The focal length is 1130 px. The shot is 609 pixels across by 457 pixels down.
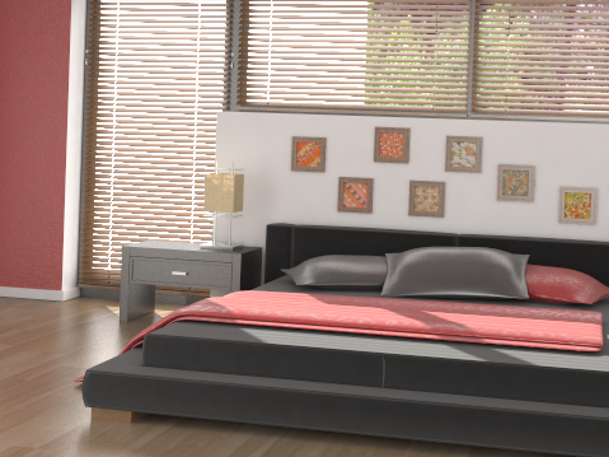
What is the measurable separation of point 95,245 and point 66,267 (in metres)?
0.23

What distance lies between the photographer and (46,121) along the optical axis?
700 centimetres

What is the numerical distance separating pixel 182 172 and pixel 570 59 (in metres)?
2.44

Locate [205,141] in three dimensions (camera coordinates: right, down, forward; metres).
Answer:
(-0.61, -0.53, 6.93)

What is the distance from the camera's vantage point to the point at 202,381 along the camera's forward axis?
4.13 m

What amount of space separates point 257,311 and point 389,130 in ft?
6.69

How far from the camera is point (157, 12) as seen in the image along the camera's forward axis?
7.01 m

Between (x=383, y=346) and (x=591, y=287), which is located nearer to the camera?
(x=383, y=346)

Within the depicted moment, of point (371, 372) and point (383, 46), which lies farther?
point (383, 46)

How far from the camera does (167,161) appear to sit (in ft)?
23.0

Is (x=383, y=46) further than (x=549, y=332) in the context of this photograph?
Yes

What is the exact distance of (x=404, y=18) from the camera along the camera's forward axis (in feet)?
21.5

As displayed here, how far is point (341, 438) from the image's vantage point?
13.5 ft

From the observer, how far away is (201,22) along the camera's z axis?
6.88 metres

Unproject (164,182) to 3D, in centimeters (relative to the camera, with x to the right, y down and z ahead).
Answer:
(-88, -29, 708)

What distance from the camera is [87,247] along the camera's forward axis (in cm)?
718

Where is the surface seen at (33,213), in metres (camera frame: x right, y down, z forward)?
(-1.68, -0.10, 7.06)

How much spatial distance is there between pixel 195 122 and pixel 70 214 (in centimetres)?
98

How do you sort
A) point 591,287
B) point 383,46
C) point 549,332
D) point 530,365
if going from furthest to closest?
point 383,46 → point 591,287 → point 549,332 → point 530,365

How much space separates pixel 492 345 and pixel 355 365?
0.57 m

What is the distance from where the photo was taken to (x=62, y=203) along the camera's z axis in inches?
276

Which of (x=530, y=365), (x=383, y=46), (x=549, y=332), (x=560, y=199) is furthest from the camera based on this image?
(x=383, y=46)

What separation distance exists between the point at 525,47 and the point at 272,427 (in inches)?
125
